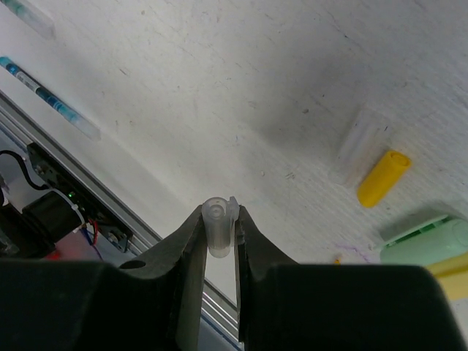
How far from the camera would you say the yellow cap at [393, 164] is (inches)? ~5.2 inches
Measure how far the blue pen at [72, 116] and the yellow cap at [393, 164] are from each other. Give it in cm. ~28.3 centimetres
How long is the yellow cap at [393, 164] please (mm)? ~32 millimetres
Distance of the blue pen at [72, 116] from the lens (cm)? ~28.1 centimetres
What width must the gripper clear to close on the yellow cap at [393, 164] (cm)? ~1.2 centimetres
